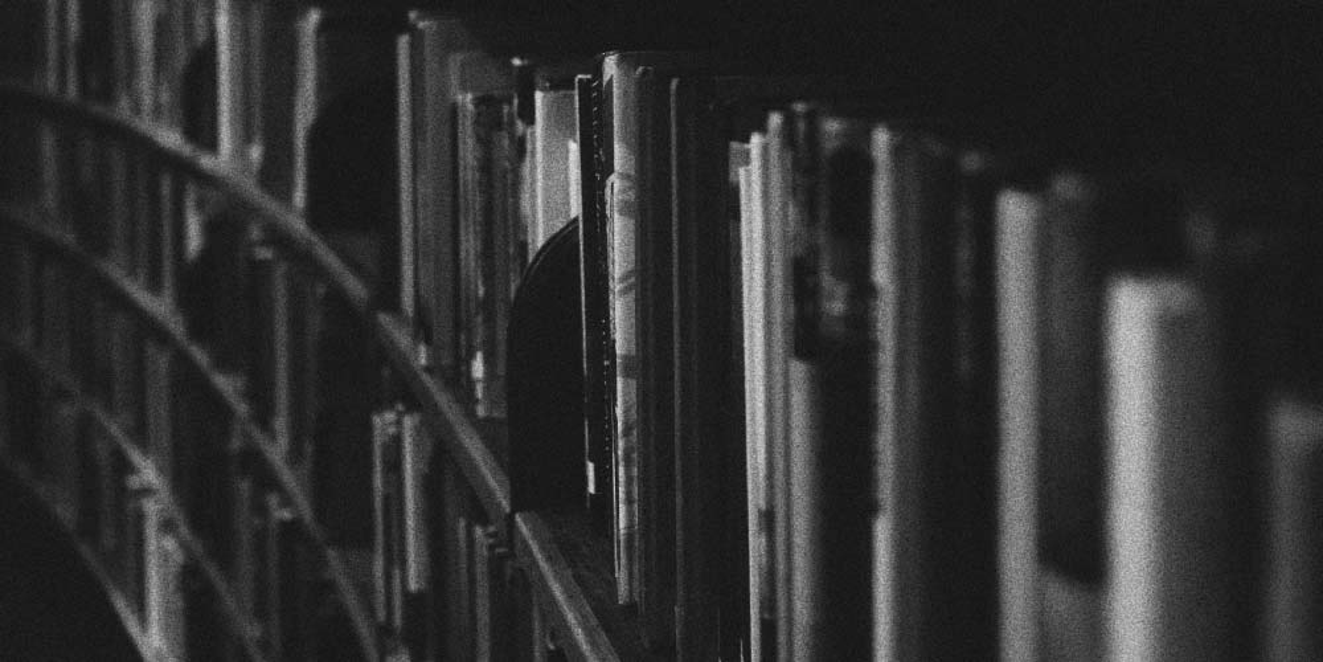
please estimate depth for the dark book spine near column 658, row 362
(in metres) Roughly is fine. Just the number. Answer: 1.2
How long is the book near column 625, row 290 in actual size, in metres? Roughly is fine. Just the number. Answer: 0.3
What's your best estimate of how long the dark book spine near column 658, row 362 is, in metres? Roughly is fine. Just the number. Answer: 0.3
